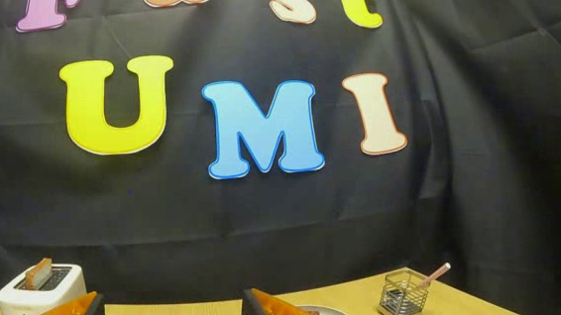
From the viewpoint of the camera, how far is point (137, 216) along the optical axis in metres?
0.728

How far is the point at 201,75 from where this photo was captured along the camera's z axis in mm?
850

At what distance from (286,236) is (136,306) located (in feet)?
1.444

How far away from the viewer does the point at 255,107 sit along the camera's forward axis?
88.1 centimetres

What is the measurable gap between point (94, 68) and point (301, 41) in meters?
0.635

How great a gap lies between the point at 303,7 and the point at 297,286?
1.017 meters

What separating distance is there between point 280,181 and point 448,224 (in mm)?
623

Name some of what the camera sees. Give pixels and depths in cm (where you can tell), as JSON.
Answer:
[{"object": "white toaster", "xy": [40, 293], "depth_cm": 36.1}, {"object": "wire basket", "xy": [404, 296]}]

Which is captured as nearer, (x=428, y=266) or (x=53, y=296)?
(x=53, y=296)

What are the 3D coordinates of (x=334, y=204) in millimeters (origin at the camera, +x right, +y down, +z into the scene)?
(159, 149, 914)

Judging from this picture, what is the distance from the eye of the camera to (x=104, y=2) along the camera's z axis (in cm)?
78.8

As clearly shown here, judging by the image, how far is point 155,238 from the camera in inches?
28.91

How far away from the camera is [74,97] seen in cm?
71.0

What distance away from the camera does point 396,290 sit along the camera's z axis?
61.6 centimetres

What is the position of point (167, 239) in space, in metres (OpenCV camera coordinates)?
(-0.273, 0.235, 0.744)

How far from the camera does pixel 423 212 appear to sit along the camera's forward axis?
38.89 inches

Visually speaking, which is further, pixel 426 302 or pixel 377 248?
pixel 377 248

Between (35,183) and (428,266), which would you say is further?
(428,266)
